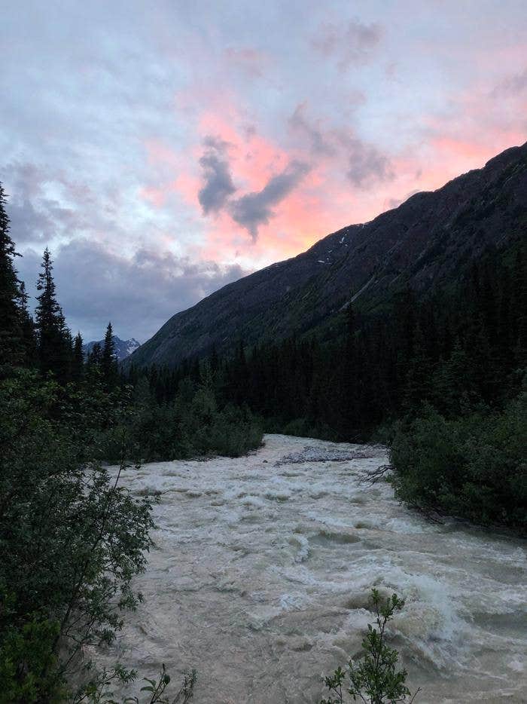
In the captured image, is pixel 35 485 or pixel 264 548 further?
pixel 264 548

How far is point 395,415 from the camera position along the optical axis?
36.8 metres

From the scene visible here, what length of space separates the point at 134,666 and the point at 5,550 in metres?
1.82

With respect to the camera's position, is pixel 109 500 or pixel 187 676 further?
pixel 109 500

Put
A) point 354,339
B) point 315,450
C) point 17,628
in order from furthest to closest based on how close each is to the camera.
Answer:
1. point 354,339
2. point 315,450
3. point 17,628

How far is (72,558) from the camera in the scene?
13.2 feet

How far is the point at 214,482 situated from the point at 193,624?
29.3 feet

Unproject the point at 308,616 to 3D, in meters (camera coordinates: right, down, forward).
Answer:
(0.56, 3.32, 5.16)

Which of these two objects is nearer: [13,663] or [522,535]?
[13,663]

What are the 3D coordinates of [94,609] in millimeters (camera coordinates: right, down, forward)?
(-1589, 2418, 3867)

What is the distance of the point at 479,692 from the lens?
3846 mm

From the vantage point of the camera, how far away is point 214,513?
9.91m

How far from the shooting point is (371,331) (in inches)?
2995

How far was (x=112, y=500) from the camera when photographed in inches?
191

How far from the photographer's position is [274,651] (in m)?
4.53

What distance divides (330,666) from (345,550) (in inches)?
134

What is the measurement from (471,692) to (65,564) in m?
4.03

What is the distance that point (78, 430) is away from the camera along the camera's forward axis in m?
5.46

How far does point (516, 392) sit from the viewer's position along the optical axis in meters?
23.9

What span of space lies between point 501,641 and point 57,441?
5604 mm

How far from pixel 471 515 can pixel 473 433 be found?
2890mm

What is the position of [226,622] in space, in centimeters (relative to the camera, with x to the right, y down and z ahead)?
(-46, 338, 513)

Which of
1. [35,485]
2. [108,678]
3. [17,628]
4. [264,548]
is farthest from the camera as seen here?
[264,548]
